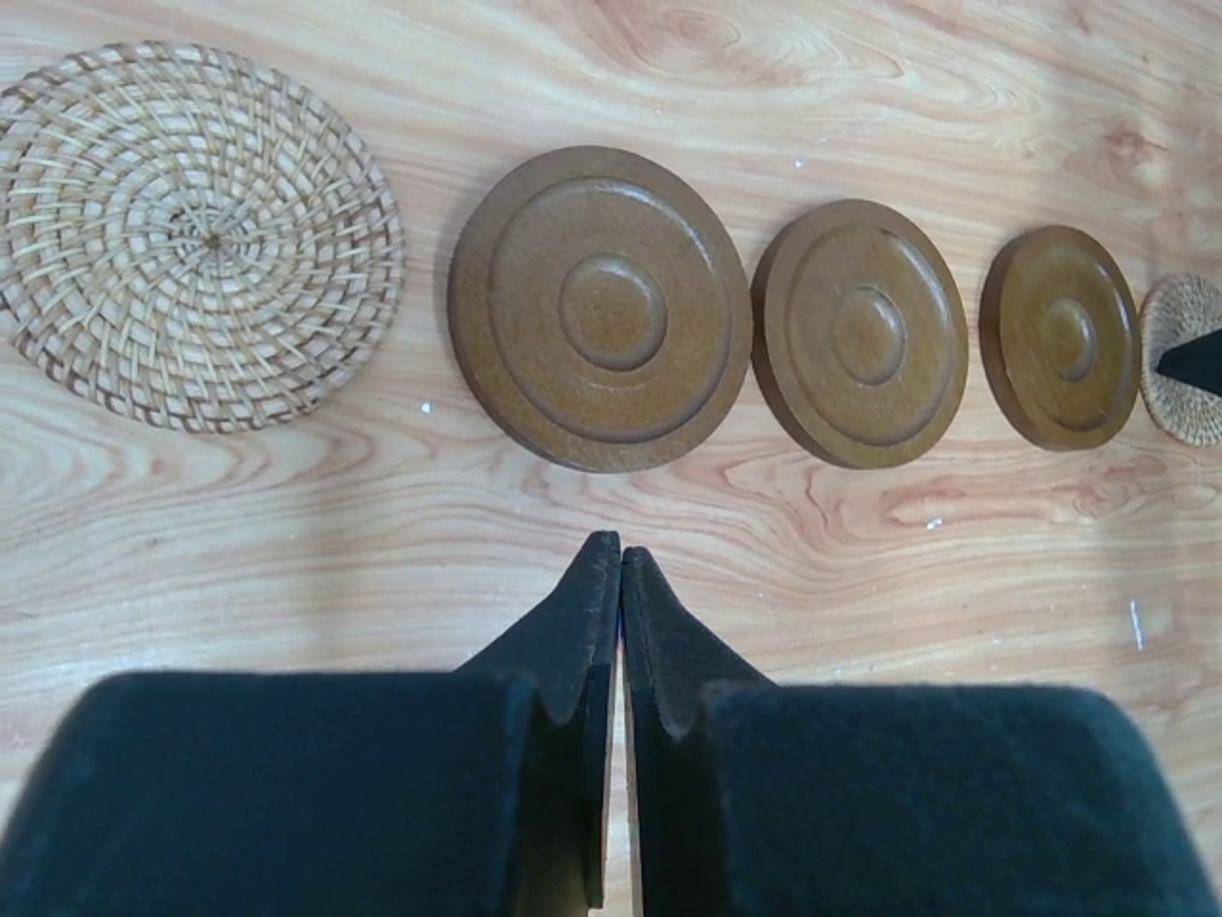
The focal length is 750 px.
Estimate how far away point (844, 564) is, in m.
0.302
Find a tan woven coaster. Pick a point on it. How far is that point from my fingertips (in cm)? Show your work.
Where the fingertips would meet: pixel (618, 558), depth ≈ 14.9 cm
Tan woven coaster: pixel (201, 243), depth ≈ 20.3 cm
Forward = object depth - fingertip depth = 20.3 - 14.9 = 5.4 cm
Right of the fingertips ≈ -11.5 cm
Down from the fingertips ≈ -7.9 cm
Total distance = √(forward² + right² + down²) = √(5.4² + (-11.5)² + (-7.9)²) = 15.0 cm
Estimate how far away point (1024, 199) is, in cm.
36.4
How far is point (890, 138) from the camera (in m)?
0.326
